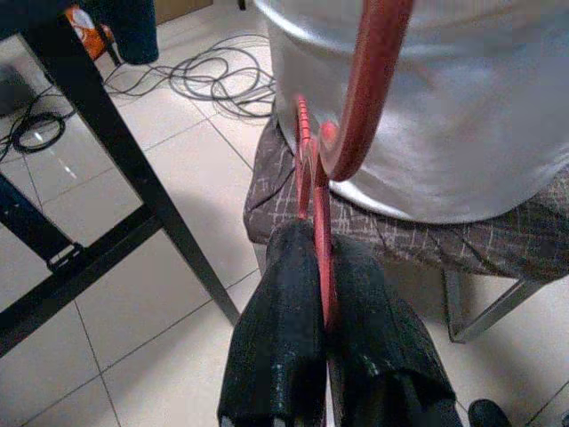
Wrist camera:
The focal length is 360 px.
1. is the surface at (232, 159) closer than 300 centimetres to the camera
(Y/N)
Y
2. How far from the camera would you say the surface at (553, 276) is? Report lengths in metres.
0.427
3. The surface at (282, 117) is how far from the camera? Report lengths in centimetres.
48.1
